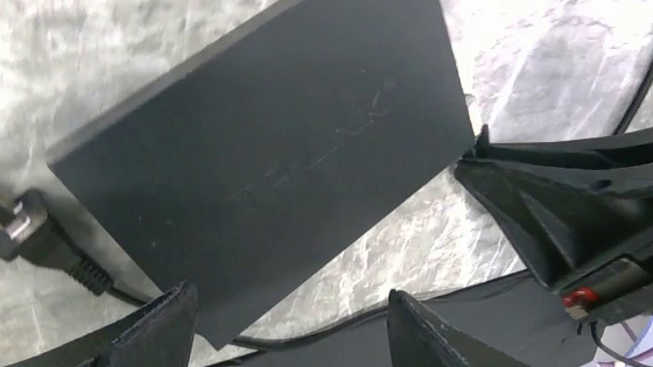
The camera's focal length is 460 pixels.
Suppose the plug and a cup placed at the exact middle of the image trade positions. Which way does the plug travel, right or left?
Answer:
Right
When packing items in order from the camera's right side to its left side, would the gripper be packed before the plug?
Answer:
Yes
